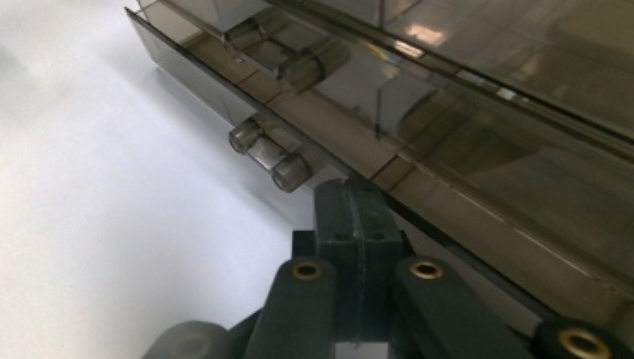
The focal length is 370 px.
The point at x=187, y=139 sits 16.7 cm from the camera.
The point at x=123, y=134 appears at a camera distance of 17.4 cm.
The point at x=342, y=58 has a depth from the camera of 9.1 cm.
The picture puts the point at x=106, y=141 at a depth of 17.3 cm.
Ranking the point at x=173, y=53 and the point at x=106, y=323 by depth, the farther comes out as the point at x=173, y=53.
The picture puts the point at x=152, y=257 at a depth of 13.3 cm.
